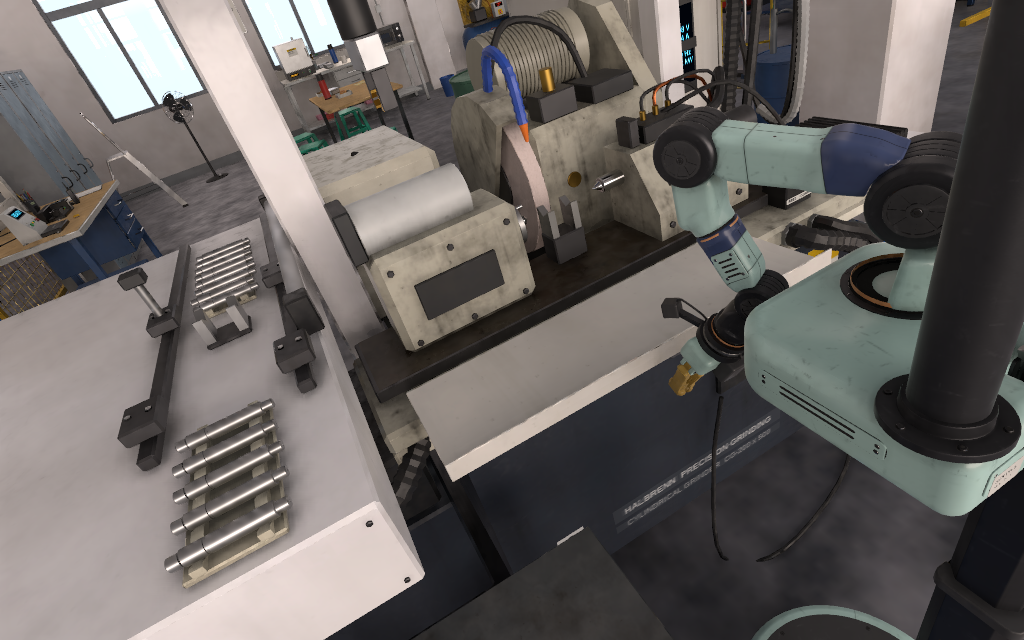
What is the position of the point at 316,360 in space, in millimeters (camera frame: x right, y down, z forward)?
(-305, 63, 830)

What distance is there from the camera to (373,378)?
1031mm

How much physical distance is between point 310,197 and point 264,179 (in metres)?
0.092

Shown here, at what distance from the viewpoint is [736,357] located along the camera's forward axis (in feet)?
2.345

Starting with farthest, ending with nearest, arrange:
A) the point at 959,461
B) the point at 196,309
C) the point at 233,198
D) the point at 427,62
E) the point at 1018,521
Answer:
the point at 427,62, the point at 233,198, the point at 196,309, the point at 1018,521, the point at 959,461

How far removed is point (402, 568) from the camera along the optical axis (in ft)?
2.054

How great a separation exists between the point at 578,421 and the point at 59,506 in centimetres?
88.4

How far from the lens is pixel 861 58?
2.674 meters

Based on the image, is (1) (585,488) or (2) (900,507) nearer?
(1) (585,488)

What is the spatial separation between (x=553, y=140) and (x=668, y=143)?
2.428 feet

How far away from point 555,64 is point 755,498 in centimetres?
141.2

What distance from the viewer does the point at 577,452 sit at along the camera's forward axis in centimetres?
122.2

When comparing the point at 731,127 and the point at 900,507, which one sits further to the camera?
the point at 900,507

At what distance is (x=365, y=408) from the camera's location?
1310 millimetres

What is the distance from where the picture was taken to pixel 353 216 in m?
0.942

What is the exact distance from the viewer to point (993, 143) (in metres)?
0.285

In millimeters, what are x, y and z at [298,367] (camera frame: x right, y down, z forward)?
(-316, 70, 786)

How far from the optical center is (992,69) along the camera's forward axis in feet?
0.897

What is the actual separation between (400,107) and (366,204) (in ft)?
16.602

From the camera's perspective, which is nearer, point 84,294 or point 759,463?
point 84,294

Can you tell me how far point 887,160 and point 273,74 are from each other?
361.50 inches

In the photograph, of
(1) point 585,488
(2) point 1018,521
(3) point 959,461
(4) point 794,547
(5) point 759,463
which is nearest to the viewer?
(3) point 959,461

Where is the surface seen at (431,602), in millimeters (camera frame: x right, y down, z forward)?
(-227, 798, 1502)
